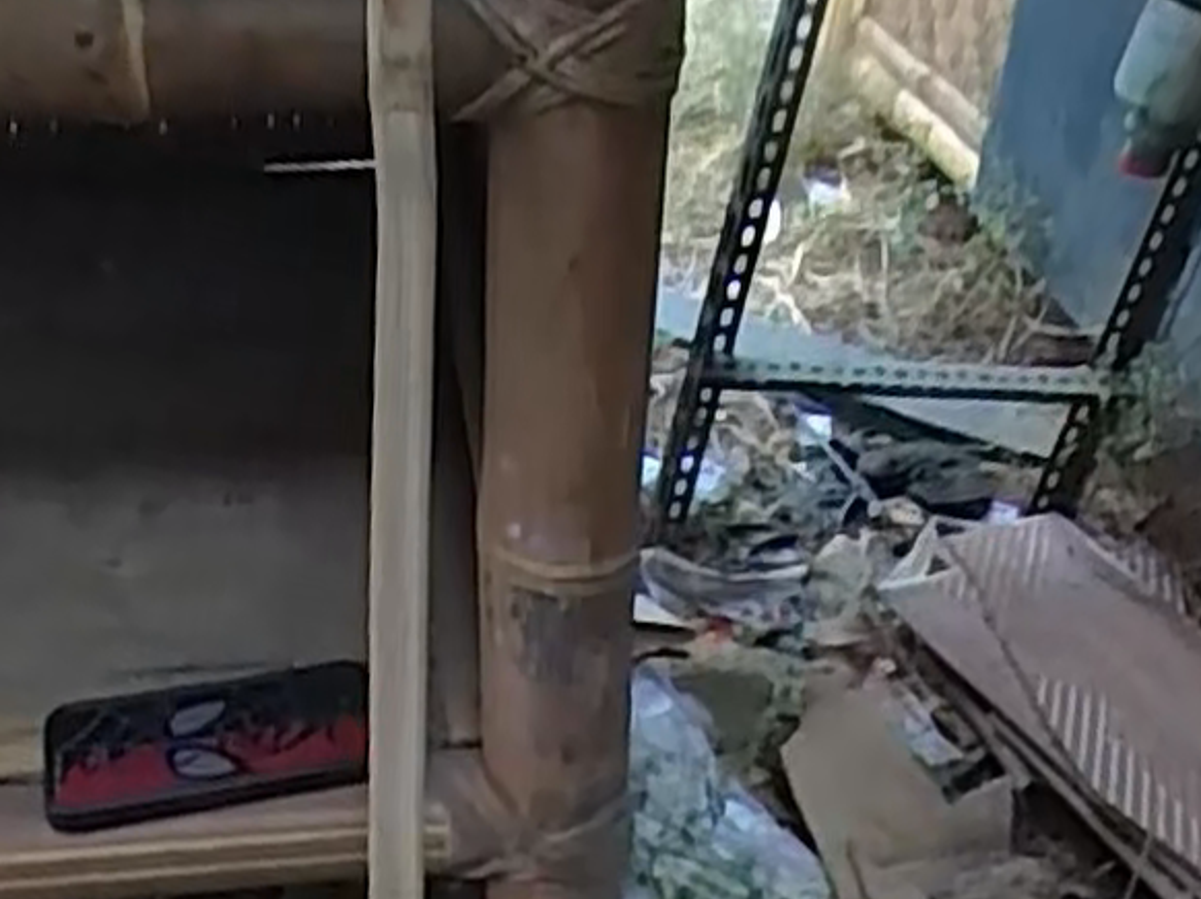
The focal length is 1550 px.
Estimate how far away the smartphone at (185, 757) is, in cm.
79.3
